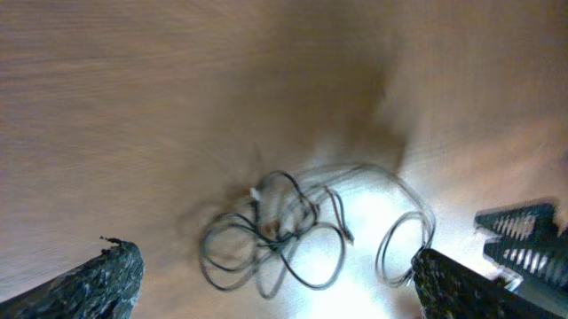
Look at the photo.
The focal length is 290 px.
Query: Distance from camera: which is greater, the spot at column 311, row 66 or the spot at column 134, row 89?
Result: spot at column 311, row 66
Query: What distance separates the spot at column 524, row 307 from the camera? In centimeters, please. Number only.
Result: 6.2
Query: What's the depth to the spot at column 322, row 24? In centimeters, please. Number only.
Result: 29.7
